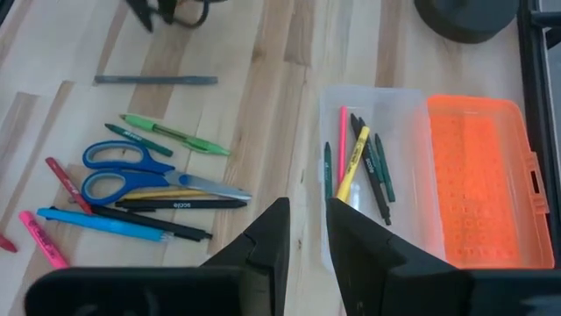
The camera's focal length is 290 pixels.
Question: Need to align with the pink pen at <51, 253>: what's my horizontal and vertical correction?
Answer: 9.8 inches to the left; 5.4 inches down

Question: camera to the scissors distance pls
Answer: 12.7 inches

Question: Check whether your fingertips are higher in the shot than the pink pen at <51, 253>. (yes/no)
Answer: yes

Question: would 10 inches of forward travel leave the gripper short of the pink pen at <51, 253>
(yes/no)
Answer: no

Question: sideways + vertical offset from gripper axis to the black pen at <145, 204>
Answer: 6.4 inches to the left; 4.0 inches down

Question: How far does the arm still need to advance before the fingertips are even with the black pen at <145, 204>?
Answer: 7.2 inches

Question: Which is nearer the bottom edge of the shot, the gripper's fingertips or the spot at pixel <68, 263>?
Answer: the spot at pixel <68, 263>

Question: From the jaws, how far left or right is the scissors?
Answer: 6.2 inches to the left

